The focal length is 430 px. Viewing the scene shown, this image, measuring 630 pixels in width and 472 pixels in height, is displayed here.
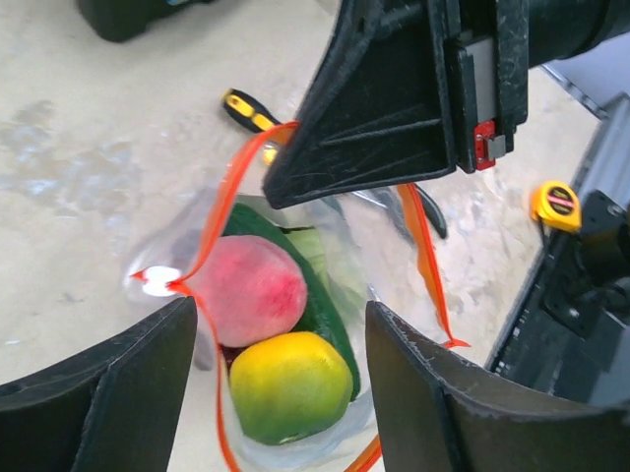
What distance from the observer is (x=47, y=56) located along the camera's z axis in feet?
1.356

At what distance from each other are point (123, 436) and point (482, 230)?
0.493m

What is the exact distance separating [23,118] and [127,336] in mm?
392

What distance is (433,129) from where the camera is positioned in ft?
0.557

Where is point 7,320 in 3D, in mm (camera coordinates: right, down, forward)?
(-256, 70, 341)

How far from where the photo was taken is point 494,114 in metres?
0.155

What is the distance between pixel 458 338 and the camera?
1.520 feet

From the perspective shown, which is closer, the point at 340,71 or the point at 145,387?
the point at 145,387

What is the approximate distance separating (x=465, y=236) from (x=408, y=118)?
14.40 inches

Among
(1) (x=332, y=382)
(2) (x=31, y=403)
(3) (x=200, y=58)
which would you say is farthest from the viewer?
(3) (x=200, y=58)

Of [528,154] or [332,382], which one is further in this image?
[528,154]

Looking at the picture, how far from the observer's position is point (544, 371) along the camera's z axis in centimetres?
47.6

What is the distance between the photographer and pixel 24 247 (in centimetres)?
36.0

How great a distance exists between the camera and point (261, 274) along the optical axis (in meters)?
0.242

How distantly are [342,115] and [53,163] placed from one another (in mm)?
336

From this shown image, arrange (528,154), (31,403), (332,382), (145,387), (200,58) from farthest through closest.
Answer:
(528,154), (200,58), (332,382), (145,387), (31,403)

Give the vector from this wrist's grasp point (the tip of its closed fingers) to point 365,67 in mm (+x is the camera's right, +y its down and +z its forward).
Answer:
(31, -88, 11)

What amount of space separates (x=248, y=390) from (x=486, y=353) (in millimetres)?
332

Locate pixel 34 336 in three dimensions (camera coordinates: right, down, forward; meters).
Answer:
(-0.234, 0.084, 0.344)

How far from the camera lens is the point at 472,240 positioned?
0.506 m

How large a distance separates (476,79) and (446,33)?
1.9 centimetres

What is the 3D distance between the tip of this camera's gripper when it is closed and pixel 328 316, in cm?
13.9

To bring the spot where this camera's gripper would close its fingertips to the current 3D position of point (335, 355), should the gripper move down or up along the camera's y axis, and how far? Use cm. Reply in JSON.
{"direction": "down", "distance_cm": 4.3}

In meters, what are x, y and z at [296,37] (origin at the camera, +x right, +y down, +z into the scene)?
(-0.022, -0.239, 0.512)

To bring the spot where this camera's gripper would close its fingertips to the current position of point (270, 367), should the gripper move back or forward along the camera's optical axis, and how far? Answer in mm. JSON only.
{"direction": "forward", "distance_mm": 79}

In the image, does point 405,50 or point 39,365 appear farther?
point 39,365

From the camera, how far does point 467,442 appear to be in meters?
0.061
